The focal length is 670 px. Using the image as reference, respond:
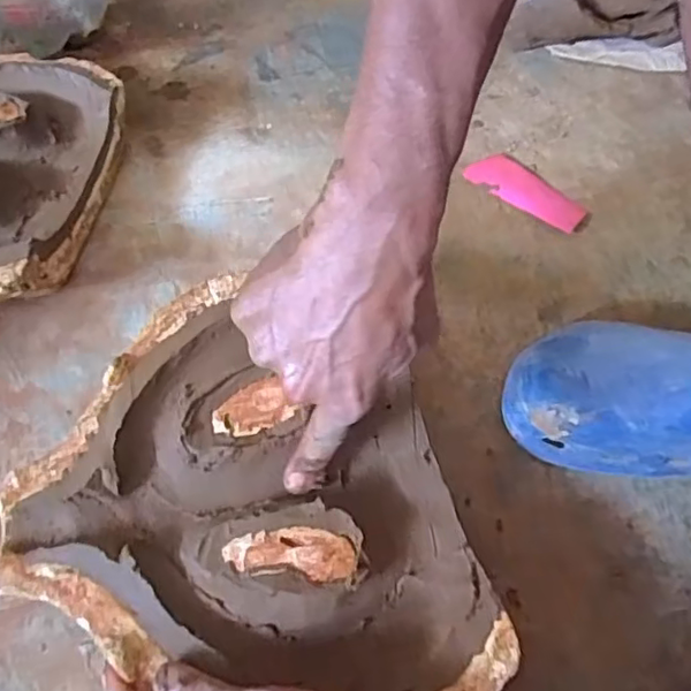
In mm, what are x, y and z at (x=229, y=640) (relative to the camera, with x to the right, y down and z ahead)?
(-62, 152, 363)

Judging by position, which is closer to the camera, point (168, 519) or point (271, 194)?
point (168, 519)

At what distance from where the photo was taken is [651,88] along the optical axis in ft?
2.353

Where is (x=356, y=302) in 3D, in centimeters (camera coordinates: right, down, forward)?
(0.4, -2.1, 31.5)

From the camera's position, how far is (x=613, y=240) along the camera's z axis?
1.973 ft

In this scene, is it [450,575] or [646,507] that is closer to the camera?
[450,575]

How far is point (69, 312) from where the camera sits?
495 millimetres

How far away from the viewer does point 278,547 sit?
38.0cm

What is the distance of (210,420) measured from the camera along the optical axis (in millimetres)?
409

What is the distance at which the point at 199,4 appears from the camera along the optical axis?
72.1 centimetres

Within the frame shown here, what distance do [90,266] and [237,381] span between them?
193 mm

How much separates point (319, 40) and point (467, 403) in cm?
44.0

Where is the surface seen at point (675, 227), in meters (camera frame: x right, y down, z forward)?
(0.291, -0.108, 0.621)

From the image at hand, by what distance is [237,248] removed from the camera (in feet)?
1.804

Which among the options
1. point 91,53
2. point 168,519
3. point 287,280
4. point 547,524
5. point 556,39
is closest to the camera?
point 287,280

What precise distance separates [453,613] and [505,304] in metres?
0.258

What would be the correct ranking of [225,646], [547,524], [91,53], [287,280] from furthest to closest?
1. [91,53]
2. [547,524]
3. [225,646]
4. [287,280]

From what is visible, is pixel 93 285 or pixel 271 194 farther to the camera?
pixel 271 194

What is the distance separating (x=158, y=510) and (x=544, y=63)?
609mm

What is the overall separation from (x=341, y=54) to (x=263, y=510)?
20.09 inches

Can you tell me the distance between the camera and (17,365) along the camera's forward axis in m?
0.471

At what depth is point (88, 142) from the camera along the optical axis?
53.6 centimetres

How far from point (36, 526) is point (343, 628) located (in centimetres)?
18.2
